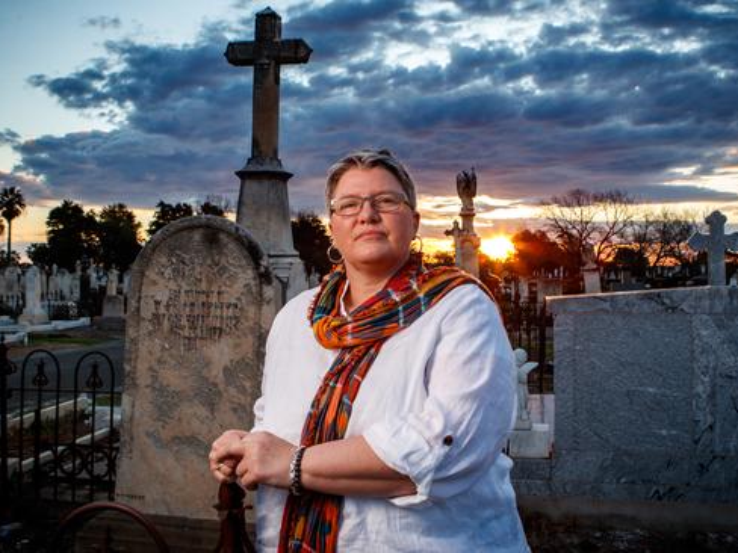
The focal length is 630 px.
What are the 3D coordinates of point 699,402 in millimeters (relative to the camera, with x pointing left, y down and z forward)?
(-2687, 1027, 5098)

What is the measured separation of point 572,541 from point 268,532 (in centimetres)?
405

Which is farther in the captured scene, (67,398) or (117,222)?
(117,222)

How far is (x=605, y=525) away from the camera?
17.2 ft

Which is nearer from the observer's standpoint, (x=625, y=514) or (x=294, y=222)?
(x=625, y=514)

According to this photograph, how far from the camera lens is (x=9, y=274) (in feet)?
110

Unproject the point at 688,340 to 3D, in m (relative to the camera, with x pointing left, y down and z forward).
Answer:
(-2.60, 0.52, 5.09)

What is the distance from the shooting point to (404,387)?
61.7 inches

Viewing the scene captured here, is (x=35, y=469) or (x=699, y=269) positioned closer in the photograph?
(x=35, y=469)

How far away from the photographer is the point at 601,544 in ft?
16.3

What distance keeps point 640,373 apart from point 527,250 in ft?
170

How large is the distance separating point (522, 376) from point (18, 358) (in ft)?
44.6

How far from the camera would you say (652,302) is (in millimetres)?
5128

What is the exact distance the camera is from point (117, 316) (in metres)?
23.9

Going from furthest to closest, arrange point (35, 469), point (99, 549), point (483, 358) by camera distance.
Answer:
point (35, 469), point (99, 549), point (483, 358)

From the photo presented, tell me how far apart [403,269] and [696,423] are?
4.40 metres

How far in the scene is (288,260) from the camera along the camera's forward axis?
32.8 feet

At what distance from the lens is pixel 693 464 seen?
202 inches

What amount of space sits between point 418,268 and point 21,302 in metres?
34.1

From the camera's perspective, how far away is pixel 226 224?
15.5ft

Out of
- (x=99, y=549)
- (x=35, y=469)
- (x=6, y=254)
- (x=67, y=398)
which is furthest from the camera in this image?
(x=6, y=254)

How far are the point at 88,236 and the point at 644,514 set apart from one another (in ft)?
212

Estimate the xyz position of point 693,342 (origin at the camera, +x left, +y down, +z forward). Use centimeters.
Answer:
(-263, 53, 508)
